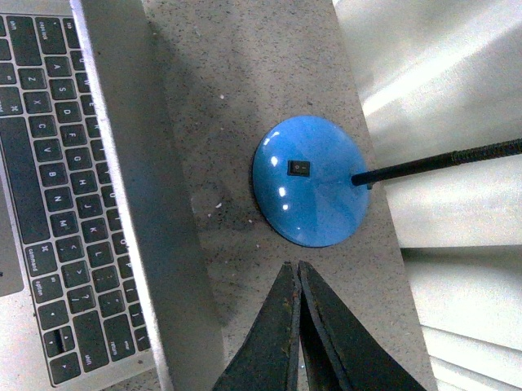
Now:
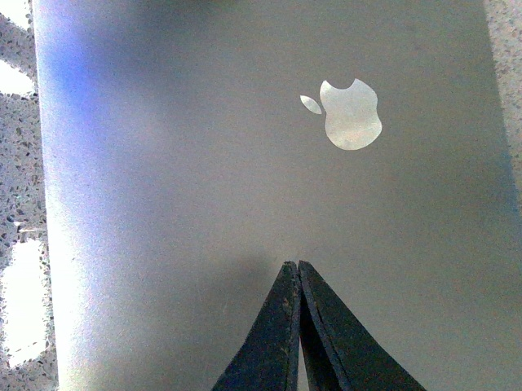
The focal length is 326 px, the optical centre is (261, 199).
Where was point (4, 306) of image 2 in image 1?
out of view
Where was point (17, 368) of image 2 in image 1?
out of view
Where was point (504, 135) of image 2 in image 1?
[182, 175]
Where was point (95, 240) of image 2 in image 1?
out of view
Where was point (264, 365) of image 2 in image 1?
on the gripper
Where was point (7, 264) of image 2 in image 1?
out of view
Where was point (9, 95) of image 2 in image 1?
out of view
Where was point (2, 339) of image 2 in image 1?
out of view
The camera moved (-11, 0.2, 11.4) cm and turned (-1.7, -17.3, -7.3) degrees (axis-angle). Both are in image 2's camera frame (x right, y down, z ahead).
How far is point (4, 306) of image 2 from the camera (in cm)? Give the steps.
Match in image 1: out of view, so can't triangulate
Depth by eye ≈ 11.2 cm
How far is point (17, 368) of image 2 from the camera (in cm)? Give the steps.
Match in image 1: out of view, so can't triangulate
Depth by eye ≈ 11.1 cm
